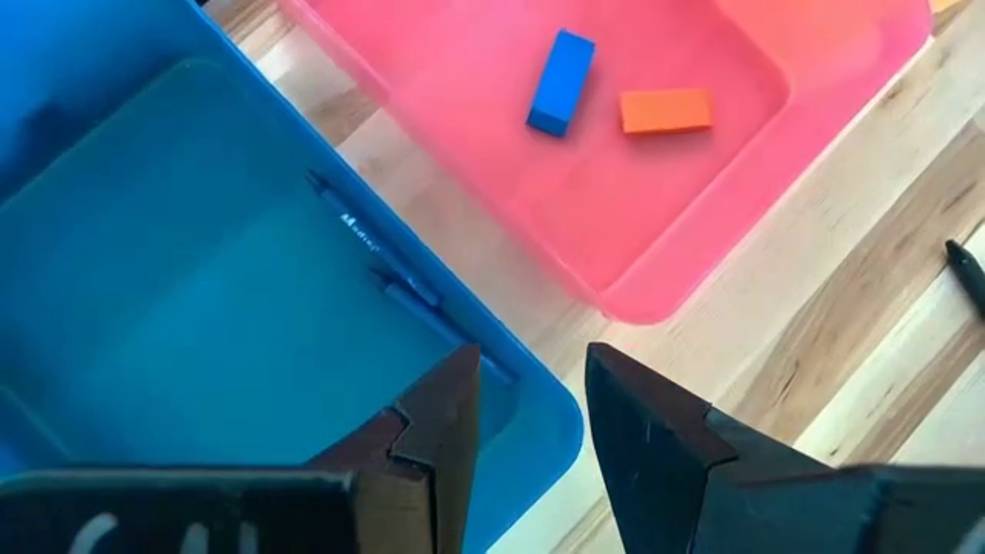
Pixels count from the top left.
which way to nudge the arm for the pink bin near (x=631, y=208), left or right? Right
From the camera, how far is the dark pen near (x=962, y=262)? 26.1 cm
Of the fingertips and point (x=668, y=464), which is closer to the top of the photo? The fingertips
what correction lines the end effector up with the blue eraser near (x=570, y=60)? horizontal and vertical 2.6 cm to the right, 7.4 cm up
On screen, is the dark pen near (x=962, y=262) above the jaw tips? Yes
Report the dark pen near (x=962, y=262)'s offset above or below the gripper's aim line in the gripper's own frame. 2.4 cm down
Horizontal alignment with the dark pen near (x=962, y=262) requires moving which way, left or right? Right
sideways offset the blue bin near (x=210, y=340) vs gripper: 14.3 cm to the left
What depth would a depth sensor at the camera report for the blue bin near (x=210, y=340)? 22.9 cm
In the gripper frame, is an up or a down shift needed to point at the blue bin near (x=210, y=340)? Down
